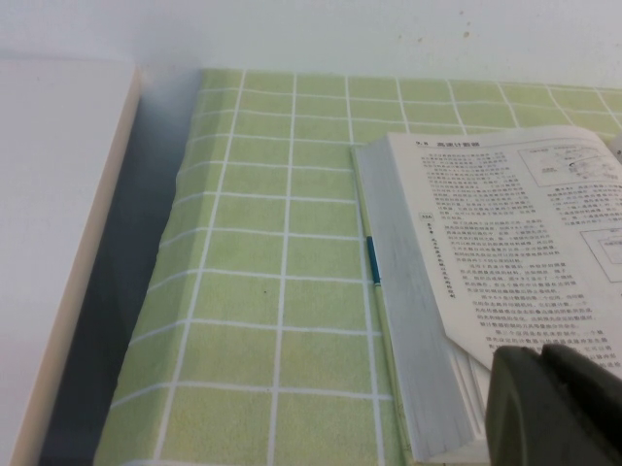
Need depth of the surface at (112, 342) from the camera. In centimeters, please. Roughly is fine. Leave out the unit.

81

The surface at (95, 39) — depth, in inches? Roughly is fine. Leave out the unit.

22

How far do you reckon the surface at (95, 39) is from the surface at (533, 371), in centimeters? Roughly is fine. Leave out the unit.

55

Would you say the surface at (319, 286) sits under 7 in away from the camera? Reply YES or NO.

NO.

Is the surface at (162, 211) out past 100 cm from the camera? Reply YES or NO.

NO.

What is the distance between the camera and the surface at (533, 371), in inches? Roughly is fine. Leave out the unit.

4

